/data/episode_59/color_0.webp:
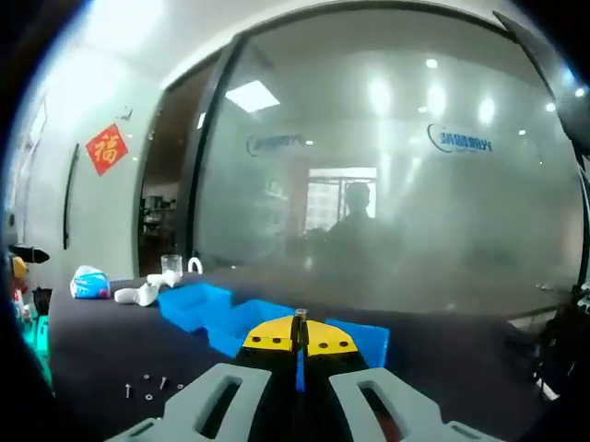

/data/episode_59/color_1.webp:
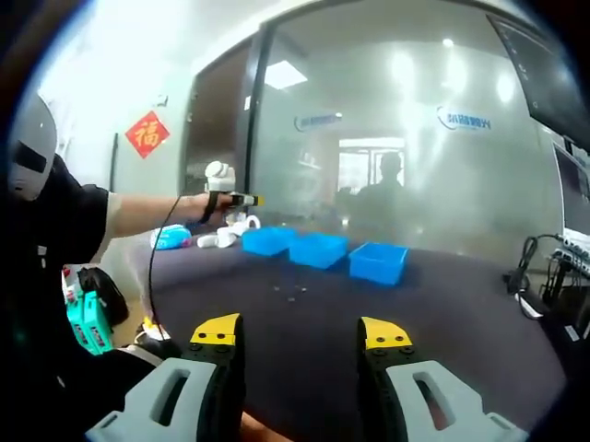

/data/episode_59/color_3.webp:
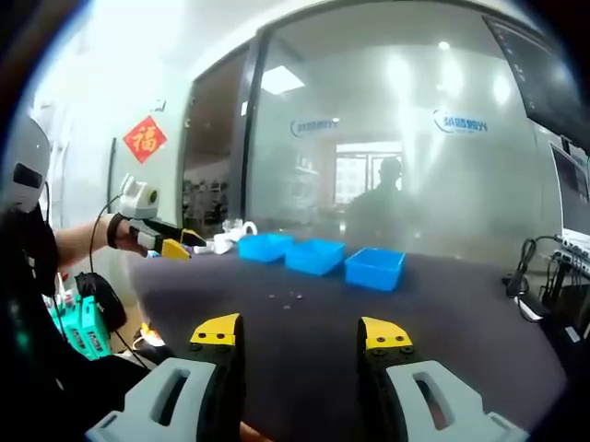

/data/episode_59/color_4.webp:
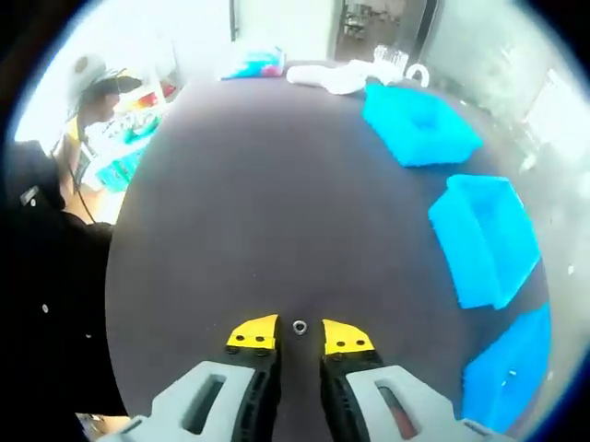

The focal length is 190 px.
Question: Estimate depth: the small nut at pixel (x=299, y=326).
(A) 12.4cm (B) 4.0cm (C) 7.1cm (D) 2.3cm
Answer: (A) 12.4cm

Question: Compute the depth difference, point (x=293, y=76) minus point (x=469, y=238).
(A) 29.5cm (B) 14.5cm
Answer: (B) 14.5cm

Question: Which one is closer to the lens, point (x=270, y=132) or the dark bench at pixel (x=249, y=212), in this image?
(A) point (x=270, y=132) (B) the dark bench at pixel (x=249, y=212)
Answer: (B) the dark bench at pixel (x=249, y=212)

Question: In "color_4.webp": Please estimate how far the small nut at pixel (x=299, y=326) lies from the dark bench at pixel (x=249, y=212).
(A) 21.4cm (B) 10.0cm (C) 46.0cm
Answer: (B) 10.0cm

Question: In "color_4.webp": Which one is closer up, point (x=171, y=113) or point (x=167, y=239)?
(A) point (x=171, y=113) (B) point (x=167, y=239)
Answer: (B) point (x=167, y=239)

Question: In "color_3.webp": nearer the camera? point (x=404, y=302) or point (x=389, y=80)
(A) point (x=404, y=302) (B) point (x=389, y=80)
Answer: (A) point (x=404, y=302)

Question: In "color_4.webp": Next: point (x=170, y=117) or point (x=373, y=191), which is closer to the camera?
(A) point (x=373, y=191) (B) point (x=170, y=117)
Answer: (A) point (x=373, y=191)

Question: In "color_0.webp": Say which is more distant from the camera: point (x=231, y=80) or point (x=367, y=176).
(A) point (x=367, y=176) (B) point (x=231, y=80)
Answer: (B) point (x=231, y=80)

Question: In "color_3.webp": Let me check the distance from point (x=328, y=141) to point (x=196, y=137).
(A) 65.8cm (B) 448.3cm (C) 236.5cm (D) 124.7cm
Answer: (D) 124.7cm

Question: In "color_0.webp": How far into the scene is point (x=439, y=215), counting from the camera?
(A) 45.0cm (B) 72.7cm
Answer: (A) 45.0cm

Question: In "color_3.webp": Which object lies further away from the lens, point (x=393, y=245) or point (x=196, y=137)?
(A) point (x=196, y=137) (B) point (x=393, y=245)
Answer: (A) point (x=196, y=137)

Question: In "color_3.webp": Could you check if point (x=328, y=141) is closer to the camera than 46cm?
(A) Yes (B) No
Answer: (B) No

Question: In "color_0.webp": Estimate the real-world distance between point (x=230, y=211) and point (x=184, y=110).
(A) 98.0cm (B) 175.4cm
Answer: (A) 98.0cm

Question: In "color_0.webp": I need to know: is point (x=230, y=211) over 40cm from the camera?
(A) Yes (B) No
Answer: (A) Yes

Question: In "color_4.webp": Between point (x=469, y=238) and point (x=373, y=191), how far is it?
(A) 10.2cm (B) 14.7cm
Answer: (A) 10.2cm

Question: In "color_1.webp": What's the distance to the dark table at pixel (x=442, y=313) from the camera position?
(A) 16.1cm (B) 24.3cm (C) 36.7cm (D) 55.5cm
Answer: (B) 24.3cm

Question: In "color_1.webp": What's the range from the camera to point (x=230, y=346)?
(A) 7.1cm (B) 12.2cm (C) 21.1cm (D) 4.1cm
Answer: (A) 7.1cm

